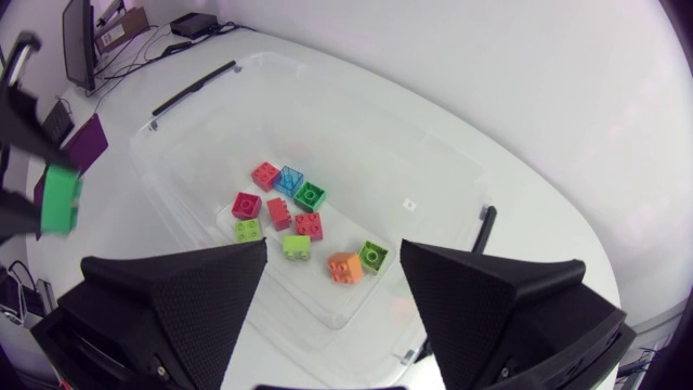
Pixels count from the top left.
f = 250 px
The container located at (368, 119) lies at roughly twenty-two centimetres from the camera.
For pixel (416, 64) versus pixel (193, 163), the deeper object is pixel (416, 64).
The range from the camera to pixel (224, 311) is seven centimetres.
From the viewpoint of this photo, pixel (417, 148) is twenty centimetres away.
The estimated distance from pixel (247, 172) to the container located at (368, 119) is twenty-one centimetres.
